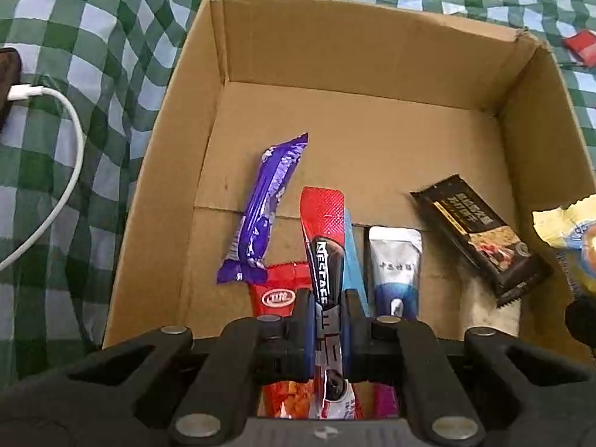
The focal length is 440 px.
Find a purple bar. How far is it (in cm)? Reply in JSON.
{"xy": [266, 223], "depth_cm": 30.1}
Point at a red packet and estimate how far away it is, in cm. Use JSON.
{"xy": [585, 47], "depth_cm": 50.1}
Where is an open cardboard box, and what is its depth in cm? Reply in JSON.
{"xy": [541, 105], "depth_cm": 32.2}
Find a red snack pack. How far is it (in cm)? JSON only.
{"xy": [277, 296], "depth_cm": 29.0}
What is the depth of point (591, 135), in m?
0.437
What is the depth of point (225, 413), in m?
0.061
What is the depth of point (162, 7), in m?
0.414
